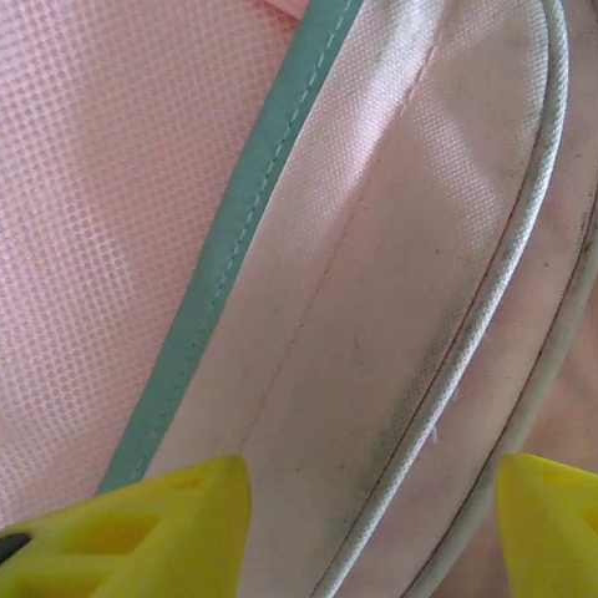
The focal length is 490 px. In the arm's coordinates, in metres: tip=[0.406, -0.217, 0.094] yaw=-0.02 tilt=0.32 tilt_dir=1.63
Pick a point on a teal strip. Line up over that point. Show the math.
Teal strip: pixel (323, 30)
Going straight down, the gripper lands at: (374, 447)
Gap right in the image ≈ -0.009 m
Gap up in the image ≈ 0.086 m
Image right, in the arm's axes = (cos(yaw), sin(yaw)) = (cos(-0.02), sin(-0.02)) = (1.000, -0.020)
Image up, in the arm's axes = (-sin(yaw), cos(yaw)) = (0.020, 1.000)
Move = gap right * image right + gap up * image up = -0.009 * (1.000, -0.020) + 0.086 * (0.020, 1.000) = (-0.007, 0.086) m
Target = tip + move = (0.406, -0.217) + (-0.007, 0.086) = (0.399, -0.131) m
Length of the move = sqrt((-0.007)^2 + 0.086^2) = 0.086 m
Lined up before the move (within 0.02 m)? 0.086 >= 0.02, so no
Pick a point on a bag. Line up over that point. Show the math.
Bag: pixel (479, 248)
Going straight down, the gripper lands at: (374, 447)
Gap right in the image ≈ 0.022 m
Gap up in the image ≈ 0.042 m
Image right, in the arm's axes = (cos(yaw), sin(yaw)) = (cos(-0.02), sin(-0.02)) = (1.000, -0.020)
Image up, in the arm's axes = (-sin(yaw), cos(yaw)) = (0.020, 1.000)
Move = gap right * image right + gap up * image up = 0.022 * (1.000, -0.020) + 0.042 * (0.020, 1.000) = (0.023, 0.042) m
Target = tip + move = (0.406, -0.217) + (0.023, 0.042) = (0.429, -0.175) m
Length of the move = sqrt(0.023^2 + 0.042^2) = 0.048 m
Lined up before the move (within 0.02 m)? 0.048 >= 0.02, so no
